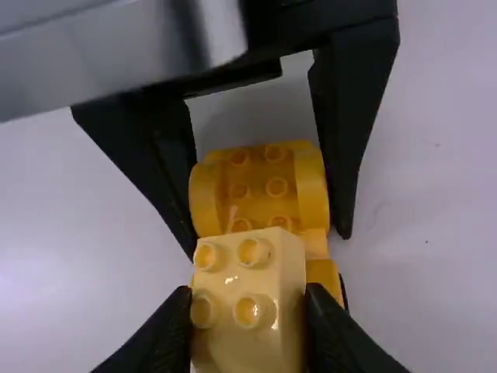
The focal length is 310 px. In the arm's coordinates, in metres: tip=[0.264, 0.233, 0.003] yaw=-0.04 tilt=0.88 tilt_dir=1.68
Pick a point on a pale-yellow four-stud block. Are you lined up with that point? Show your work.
Pale-yellow four-stud block: pixel (260, 267)
Where the gripper would land, going straight down: (251, 301)
Gap right in the image ≈ 0.005 m
Gap up in the image ≈ 0.009 m
Image right, in the arm's axes = (cos(yaw), sin(yaw)) = (cos(-0.04), sin(-0.04)) = (0.999, -0.040)
Image up, in the arm's axes = (-sin(yaw), cos(yaw)) = (0.040, 0.999)
Move = gap right × image right + gap up × image up = 0.005 × (0.999, -0.040) + 0.009 × (0.040, 0.999) = (0.005, 0.009) m
Goal = tip + move = (0.264, 0.233) + (0.005, 0.009) = (0.269, 0.242) m
Distance to move = √(0.005² + 0.009²) = 0.010 m
Lined up (within 0.02 m)? 0.010 < 0.02, so yes
